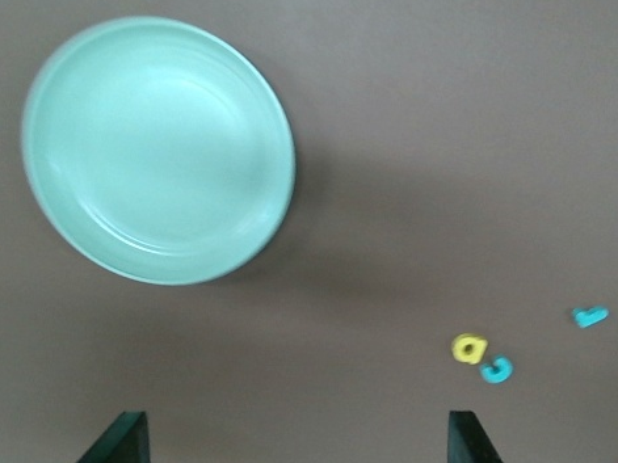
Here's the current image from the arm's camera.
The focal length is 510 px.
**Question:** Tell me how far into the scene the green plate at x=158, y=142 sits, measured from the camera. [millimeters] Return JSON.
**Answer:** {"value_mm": 392}

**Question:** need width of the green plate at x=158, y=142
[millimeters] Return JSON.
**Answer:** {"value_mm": 203}

